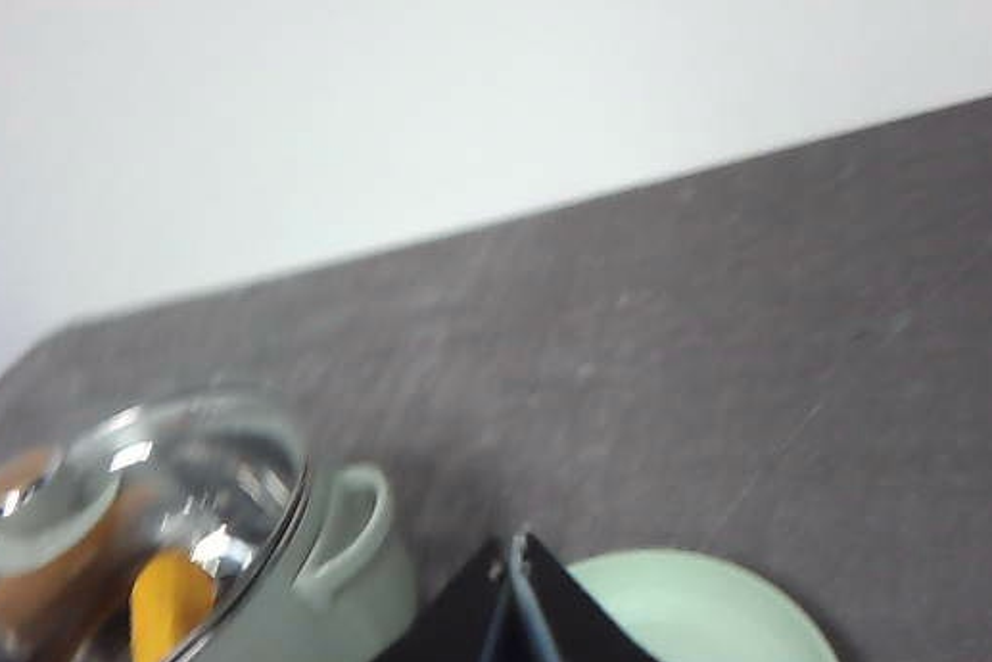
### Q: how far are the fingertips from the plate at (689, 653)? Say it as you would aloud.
three hundred ten millimetres

